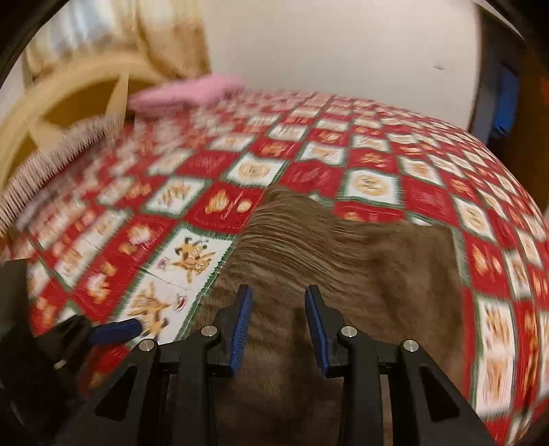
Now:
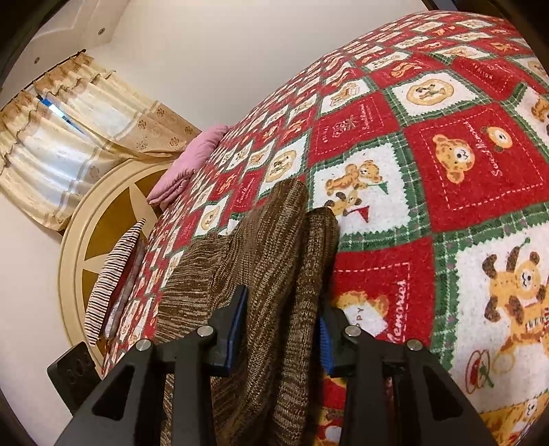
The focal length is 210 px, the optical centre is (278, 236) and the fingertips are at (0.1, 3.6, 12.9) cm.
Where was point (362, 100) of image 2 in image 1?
[437, 189]
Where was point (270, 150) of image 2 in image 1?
[340, 157]
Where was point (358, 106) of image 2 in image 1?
[434, 191]
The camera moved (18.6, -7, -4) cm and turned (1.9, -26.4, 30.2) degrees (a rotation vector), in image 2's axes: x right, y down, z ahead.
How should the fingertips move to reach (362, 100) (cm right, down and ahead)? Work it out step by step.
In image 1: (437, 189)
Lens distortion: too large to triangulate
Depth by eye ≈ 18.3 cm
Right of the camera ≈ 9.4 cm
Down from the camera ≈ -15.0 cm
Offset = (right, down, depth) - fingertips = (9.4, -15.0, 18.3) - (0.1, 3.6, 12.9) = (9.3, -18.6, 5.4) cm
If I closed now, would that point be between the fingertips? no
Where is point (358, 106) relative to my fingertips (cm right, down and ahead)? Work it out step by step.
In image 1: (434, 191)
Lens distortion: too large to triangulate
Depth by eye ≈ 18.3 cm
Right of the camera ≈ 8.7 cm
Down from the camera ≈ -14.0 cm
Offset = (right, down, depth) - fingertips = (8.7, -14.0, 18.3) - (0.1, 3.6, 12.9) = (8.6, -17.6, 5.4) cm
If I closed now, would that point be between the fingertips? no
